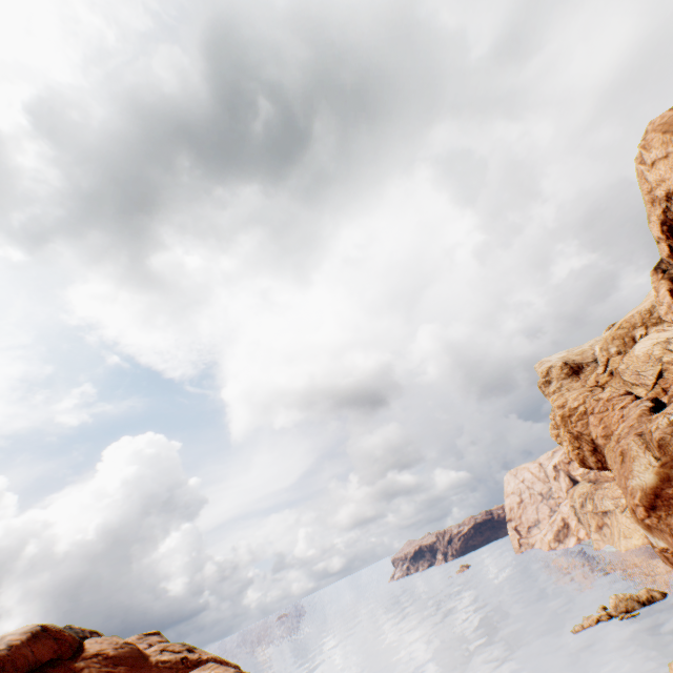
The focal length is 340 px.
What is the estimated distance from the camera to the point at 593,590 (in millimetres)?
73625

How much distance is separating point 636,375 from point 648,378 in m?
1.51

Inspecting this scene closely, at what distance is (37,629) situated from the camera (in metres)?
24.1

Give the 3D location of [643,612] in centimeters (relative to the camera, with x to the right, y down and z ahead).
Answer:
(5215, 4696, 5725)

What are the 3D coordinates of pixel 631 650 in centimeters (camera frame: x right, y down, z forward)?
(4336, 4615, 4947)

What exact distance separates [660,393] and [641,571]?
5149 cm

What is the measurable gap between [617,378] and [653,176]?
5461 centimetres

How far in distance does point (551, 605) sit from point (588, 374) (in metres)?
54.8

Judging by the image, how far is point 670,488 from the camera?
19.5 meters

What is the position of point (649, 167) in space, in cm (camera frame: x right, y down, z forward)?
(1433, -773, 1541)

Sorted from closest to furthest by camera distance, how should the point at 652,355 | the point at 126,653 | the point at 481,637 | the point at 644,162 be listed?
the point at 644,162 < the point at 126,653 < the point at 652,355 < the point at 481,637

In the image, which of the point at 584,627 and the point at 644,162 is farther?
the point at 584,627

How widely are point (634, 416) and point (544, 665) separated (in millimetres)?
59984

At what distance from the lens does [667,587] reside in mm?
61188

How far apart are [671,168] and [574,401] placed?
54.9 m

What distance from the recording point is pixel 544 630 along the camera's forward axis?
67000 millimetres

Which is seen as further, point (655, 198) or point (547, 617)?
point (547, 617)

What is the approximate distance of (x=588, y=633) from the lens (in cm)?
5878

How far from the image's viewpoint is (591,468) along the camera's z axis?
2296 inches

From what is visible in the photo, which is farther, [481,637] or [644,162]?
[481,637]

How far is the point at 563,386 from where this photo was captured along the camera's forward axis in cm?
6756

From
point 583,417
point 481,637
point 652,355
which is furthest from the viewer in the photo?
point 481,637

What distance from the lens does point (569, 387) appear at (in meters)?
66.2
